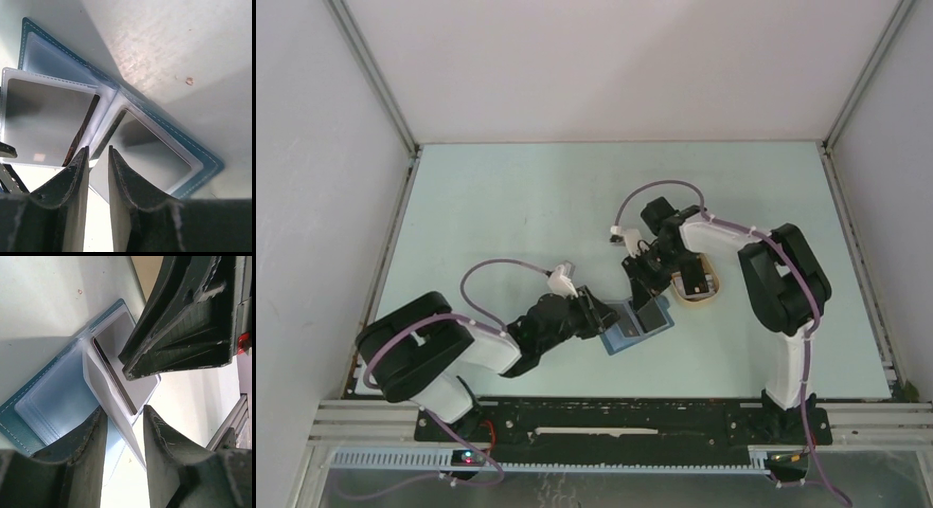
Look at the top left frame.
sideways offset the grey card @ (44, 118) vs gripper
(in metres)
Left 0.035 metres
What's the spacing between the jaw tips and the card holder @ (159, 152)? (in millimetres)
About 39 millimetres
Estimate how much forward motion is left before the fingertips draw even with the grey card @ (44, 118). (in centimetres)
About 1.6 centimetres
